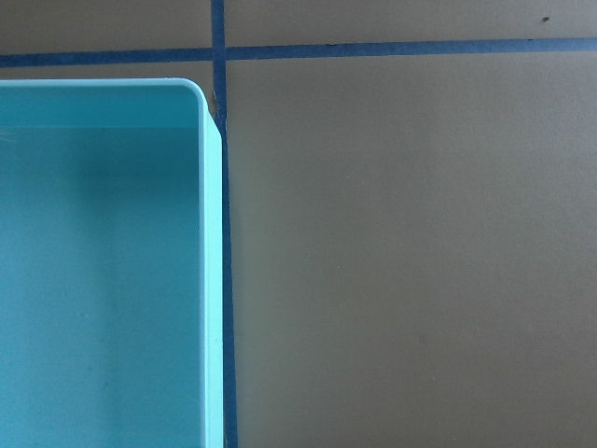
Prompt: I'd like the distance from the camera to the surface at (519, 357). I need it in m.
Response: 0.359 meters.

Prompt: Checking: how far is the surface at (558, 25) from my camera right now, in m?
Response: 0.345 meters.

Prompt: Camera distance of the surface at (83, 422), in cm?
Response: 35.8 centimeters.

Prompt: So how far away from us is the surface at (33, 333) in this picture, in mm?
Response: 355 millimeters.

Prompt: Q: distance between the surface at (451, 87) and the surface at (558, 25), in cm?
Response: 9.9 centimeters.

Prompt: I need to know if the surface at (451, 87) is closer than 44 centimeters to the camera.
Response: Yes.

